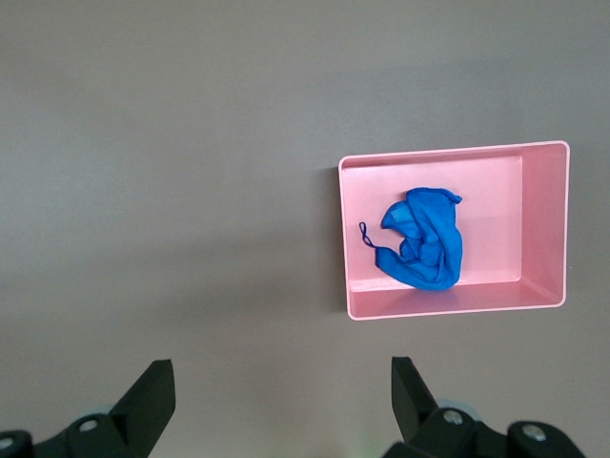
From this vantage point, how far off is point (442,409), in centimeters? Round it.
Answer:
11
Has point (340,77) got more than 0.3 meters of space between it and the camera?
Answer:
Yes.
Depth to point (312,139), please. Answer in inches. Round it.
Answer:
24
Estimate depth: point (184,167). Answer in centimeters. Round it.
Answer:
63
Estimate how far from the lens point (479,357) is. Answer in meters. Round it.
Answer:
0.66
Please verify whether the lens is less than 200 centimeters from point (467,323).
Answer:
Yes.
